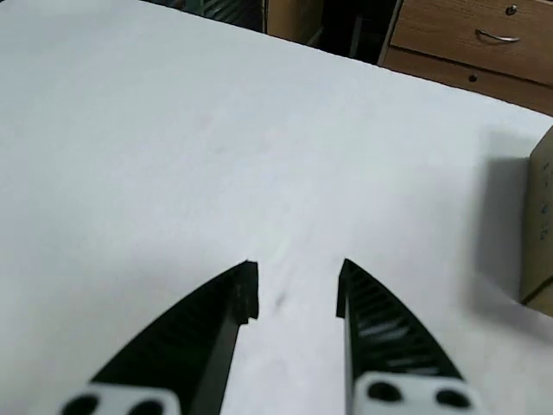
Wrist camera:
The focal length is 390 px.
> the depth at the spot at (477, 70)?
1054 millimetres
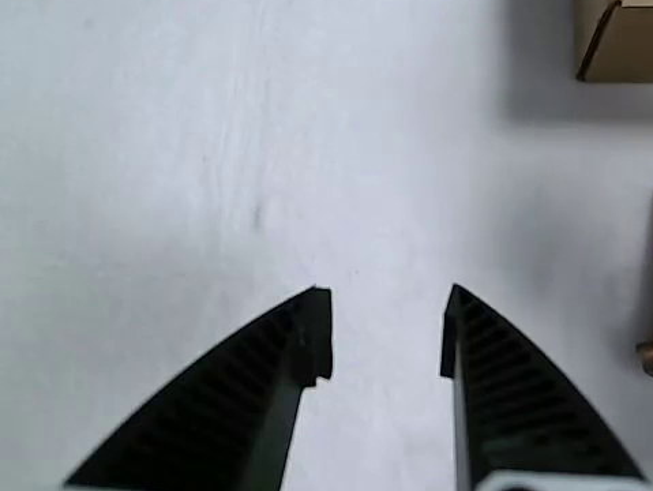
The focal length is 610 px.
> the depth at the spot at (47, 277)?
265 millimetres
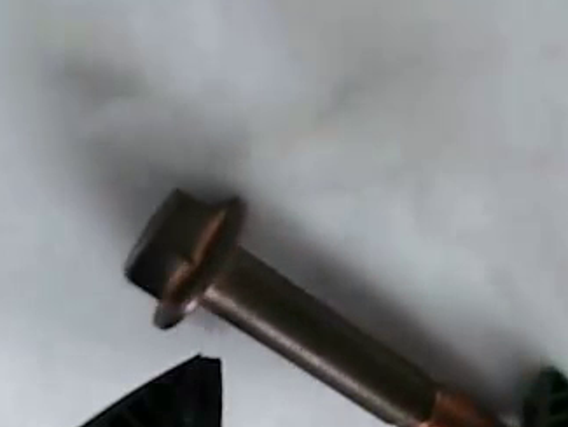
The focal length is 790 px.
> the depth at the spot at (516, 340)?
123 millimetres
